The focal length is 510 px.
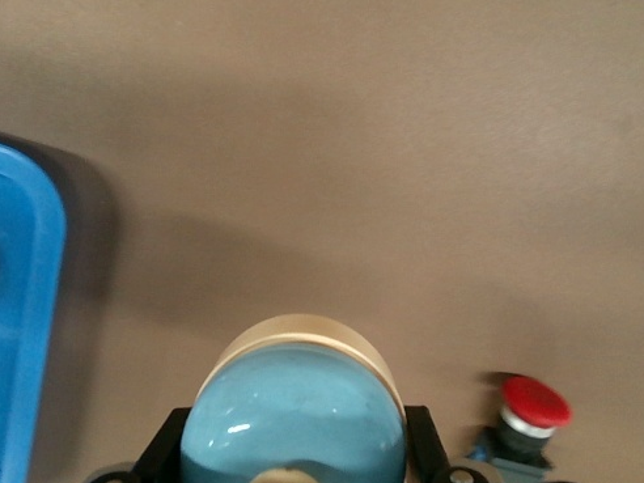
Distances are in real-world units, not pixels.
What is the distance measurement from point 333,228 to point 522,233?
0.338 feet

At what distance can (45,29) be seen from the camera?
0.257 meters

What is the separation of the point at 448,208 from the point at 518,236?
4.2 cm

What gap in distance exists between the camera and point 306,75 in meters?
0.257

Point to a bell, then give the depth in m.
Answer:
(295,448), 0.115 m

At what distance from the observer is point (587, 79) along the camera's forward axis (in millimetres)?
252

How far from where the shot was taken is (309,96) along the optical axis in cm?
26.0

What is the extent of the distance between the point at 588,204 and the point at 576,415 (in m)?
0.128

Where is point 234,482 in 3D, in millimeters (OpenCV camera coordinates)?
(-20, 55, 116)

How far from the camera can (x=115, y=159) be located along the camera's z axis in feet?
0.891

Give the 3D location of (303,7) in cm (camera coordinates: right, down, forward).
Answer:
(-0.9, -11.6, 25.0)

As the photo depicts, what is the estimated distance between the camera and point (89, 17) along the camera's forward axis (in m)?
0.255

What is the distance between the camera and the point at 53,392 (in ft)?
1.011

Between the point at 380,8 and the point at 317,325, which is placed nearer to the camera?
the point at 317,325

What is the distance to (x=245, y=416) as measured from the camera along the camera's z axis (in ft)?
0.388

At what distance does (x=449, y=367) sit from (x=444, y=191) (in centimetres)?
10.3

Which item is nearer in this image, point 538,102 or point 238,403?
point 238,403

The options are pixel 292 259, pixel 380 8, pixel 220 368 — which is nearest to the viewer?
pixel 220 368
